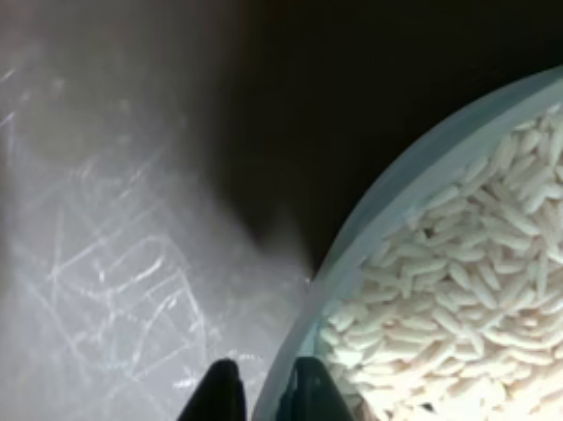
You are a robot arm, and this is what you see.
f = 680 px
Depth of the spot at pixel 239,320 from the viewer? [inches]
4.8 inches.
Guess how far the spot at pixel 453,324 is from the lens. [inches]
4.4 inches.
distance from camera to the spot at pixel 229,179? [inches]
4.5 inches.
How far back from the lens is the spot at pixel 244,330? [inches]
4.9 inches.
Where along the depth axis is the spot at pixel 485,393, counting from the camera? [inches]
4.6 inches.
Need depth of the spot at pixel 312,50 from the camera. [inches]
4.2 inches.
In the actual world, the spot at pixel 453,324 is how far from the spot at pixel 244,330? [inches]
1.5 inches.
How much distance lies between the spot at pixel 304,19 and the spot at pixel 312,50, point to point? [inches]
0.2 inches.
